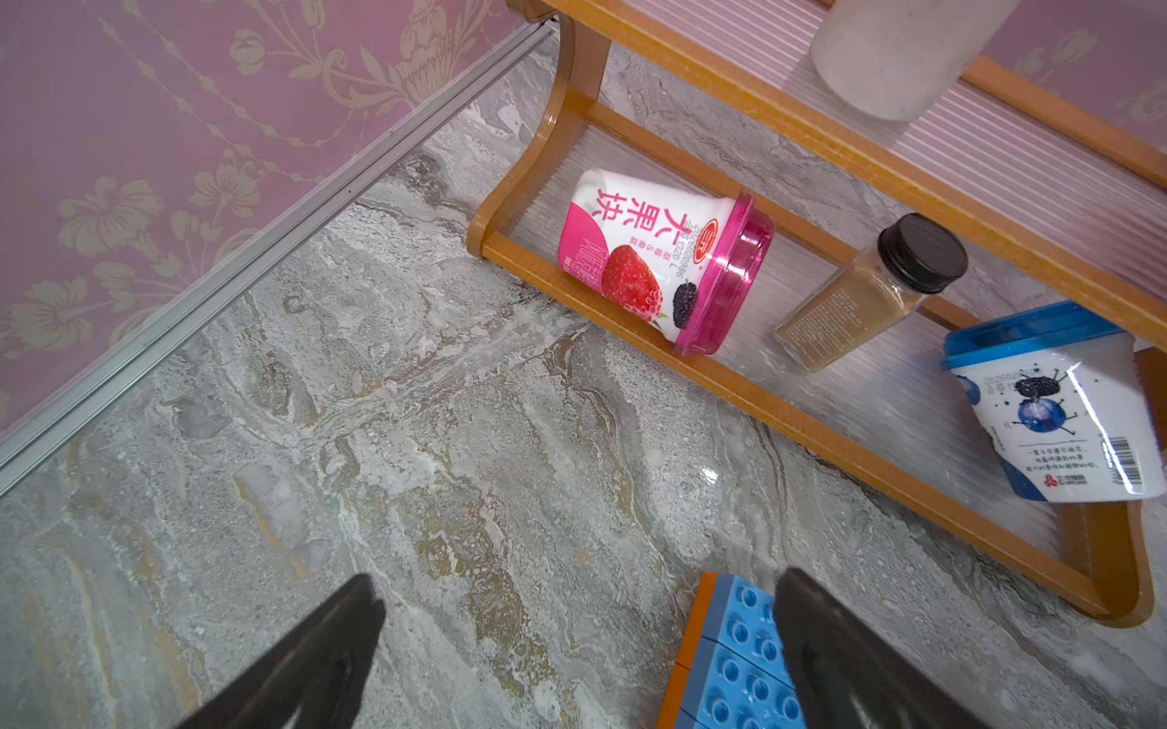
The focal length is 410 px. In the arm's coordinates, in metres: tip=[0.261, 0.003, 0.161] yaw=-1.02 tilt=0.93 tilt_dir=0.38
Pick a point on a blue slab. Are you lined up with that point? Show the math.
Blue slab: at (735, 694)
Spot straight below the gripper: (518, 576)
Error right in the picture ≈ 0.101 m
Error up in the picture ≈ -0.046 m
Picture right, in the arm's axes = (cos(yaw), sin(yaw)) = (cos(-1.02), sin(-1.02)) = (0.523, -0.852)
Picture up, in the arm's axes = (-sin(yaw), cos(yaw)) = (0.852, 0.523)
Move = error right · picture right + error up · picture up = 0.101 · (0.523, -0.852) + (-0.046) · (0.852, 0.523) = (0.014, -0.110) m
New position = tip + move = (0.261, 0.003) + (0.014, -0.110) = (0.275, -0.107) m
Distance to move = √(0.014² + (-0.110)²) = 0.111 m
Lined up (within 0.02 m)? 0.111 ≥ 0.02, so no
